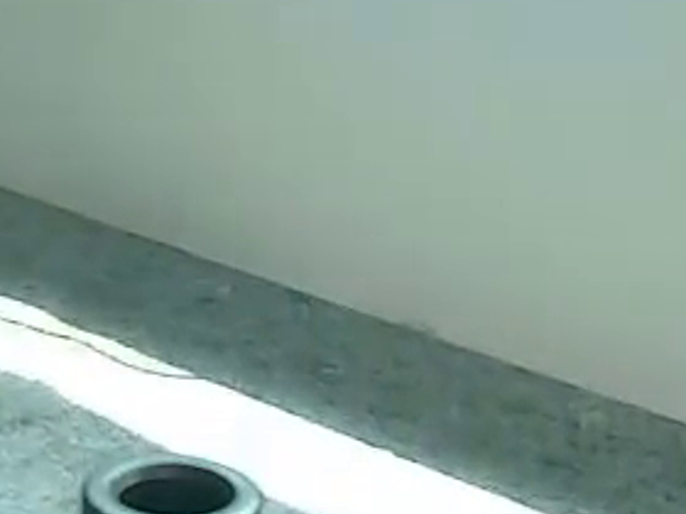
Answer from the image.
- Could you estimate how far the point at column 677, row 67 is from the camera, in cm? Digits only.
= 45.2
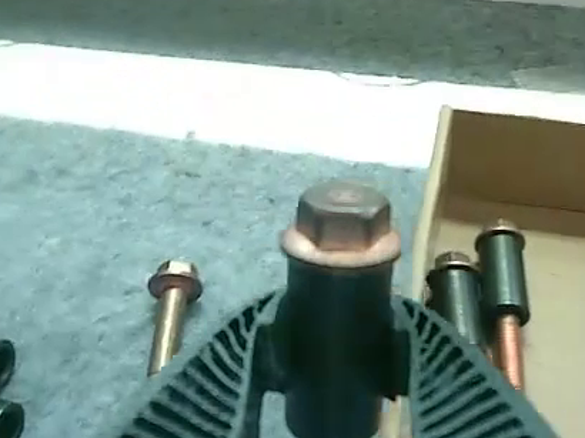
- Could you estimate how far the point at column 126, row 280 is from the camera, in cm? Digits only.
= 27.2
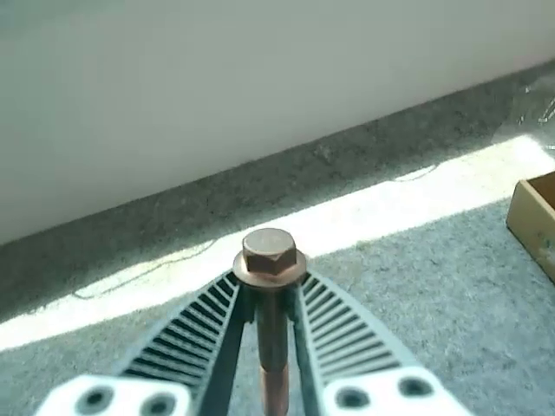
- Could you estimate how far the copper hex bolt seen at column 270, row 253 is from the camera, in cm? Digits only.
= 10.3
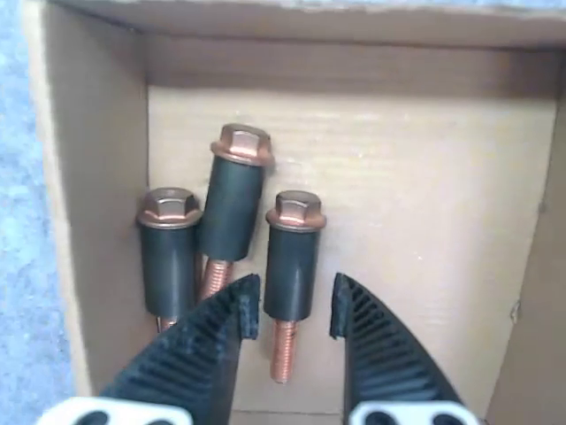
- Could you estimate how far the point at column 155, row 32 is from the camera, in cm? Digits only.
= 12.3
